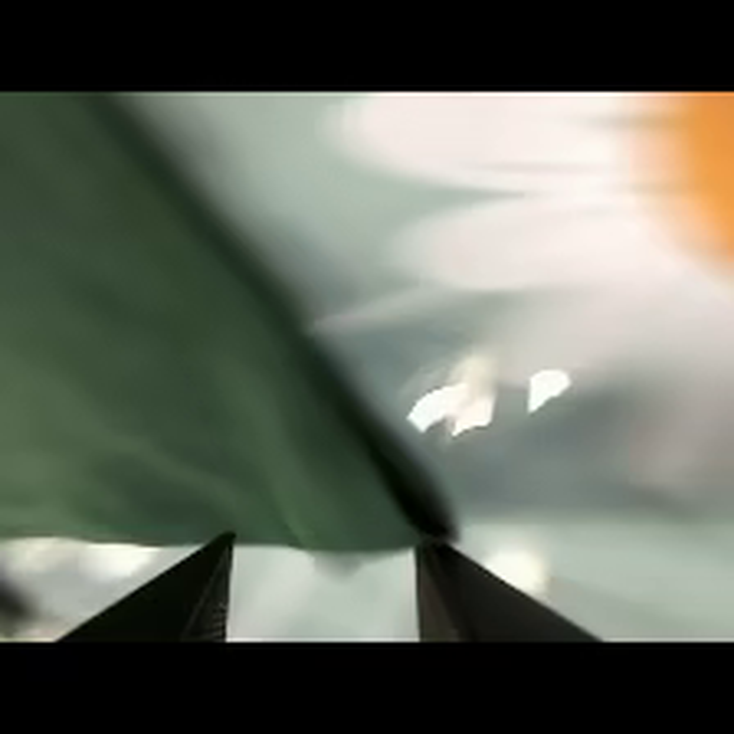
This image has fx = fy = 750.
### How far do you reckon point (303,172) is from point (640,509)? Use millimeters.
approximately 92 millimeters

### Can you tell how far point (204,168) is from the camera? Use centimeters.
approximately 14.2 centimeters

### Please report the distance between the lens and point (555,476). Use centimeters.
approximately 15.3 centimeters

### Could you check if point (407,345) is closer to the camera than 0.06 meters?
no

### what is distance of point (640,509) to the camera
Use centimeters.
approximately 14.8 centimeters

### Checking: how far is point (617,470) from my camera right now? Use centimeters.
approximately 14.4 centimeters

